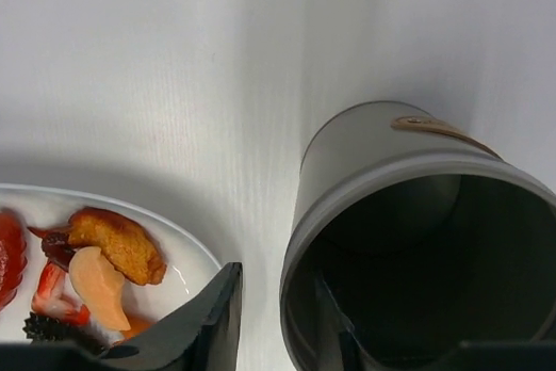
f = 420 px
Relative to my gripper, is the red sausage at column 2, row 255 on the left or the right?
Left.

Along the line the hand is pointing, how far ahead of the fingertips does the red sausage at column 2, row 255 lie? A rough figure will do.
About 9 centimeters.

